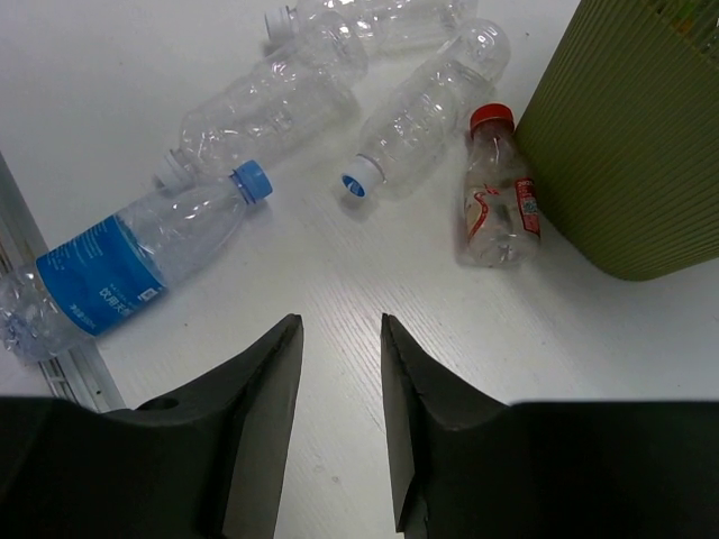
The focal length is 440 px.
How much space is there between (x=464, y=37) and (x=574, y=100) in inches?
6.57

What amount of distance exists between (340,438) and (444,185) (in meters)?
0.245

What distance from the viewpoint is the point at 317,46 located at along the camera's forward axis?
453 millimetres

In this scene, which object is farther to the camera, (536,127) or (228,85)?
(228,85)

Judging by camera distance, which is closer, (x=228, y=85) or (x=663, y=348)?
(x=663, y=348)

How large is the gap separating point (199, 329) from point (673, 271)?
15.90 inches

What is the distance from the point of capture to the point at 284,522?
0.319 meters

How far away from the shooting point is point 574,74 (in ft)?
1.033

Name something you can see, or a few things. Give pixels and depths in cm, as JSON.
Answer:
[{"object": "blue-labelled bottle", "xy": [106, 280], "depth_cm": 31.8}, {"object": "table", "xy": [371, 337], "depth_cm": 36.8}]

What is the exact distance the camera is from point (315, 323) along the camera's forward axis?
0.368m

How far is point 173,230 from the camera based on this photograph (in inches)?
13.60

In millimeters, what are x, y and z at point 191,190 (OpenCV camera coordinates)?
(-144, -73, 374)

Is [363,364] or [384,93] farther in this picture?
[384,93]

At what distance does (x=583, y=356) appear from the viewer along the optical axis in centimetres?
37.5

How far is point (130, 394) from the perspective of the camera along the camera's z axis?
34.0cm

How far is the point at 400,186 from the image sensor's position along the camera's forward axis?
415 millimetres

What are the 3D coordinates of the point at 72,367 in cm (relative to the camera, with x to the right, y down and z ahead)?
(-22.7, 7.2, 34.4)

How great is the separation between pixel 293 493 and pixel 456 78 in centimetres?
40.9
